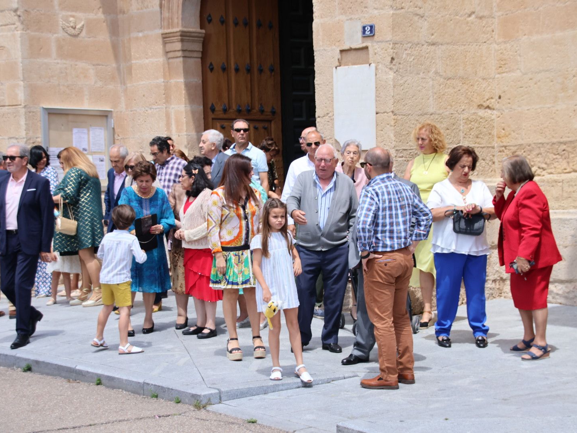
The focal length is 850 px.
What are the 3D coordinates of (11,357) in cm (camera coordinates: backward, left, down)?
(-729, 239, 121)

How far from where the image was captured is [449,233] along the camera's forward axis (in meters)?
7.23

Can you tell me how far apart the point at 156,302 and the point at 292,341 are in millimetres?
3464

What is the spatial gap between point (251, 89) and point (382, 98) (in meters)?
3.26

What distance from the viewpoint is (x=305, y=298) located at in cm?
706

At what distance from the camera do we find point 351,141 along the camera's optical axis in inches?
317

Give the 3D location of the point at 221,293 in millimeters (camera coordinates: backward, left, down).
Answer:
(-7918, 623, 721)

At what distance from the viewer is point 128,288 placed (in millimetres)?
7331

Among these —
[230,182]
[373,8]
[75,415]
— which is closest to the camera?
[75,415]

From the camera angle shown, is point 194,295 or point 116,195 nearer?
point 194,295

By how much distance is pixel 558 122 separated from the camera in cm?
872

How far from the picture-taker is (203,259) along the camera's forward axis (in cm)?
778

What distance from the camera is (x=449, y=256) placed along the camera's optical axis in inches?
285

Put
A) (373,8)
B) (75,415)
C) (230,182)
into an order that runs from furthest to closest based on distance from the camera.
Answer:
(373,8)
(230,182)
(75,415)

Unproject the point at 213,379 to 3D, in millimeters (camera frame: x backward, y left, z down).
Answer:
(-6107, 542, 1171)

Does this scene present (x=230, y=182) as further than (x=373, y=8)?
No

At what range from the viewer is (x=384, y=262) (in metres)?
5.88

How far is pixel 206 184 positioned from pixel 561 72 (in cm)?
383

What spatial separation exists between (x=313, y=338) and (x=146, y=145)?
15.5 ft

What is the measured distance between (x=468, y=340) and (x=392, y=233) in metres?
2.01

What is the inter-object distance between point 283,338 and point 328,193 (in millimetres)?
1431

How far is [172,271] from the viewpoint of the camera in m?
8.20
